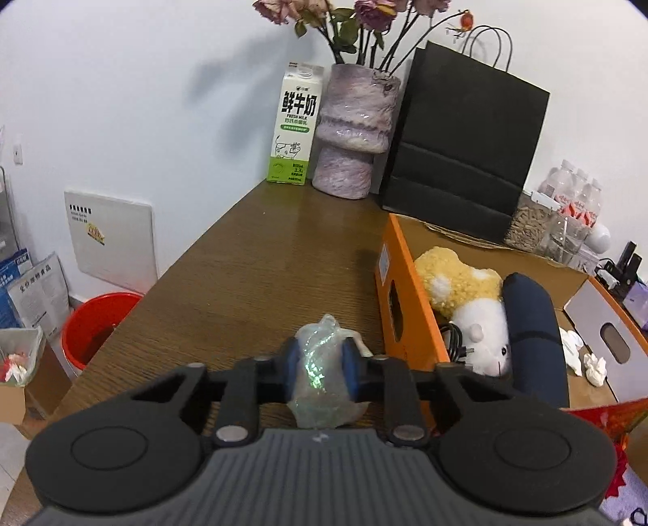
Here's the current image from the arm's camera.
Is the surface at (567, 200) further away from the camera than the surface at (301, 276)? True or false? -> true
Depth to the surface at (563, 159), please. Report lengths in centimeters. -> 49
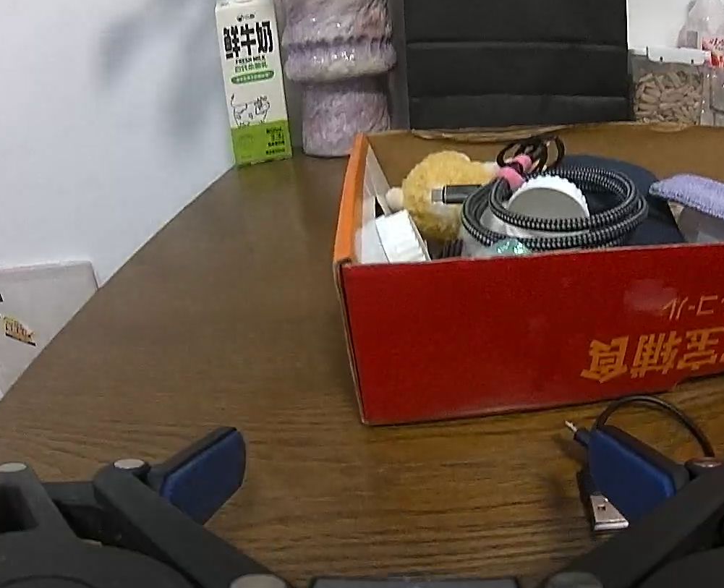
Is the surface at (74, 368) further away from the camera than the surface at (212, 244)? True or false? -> false
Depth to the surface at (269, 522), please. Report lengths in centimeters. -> 18
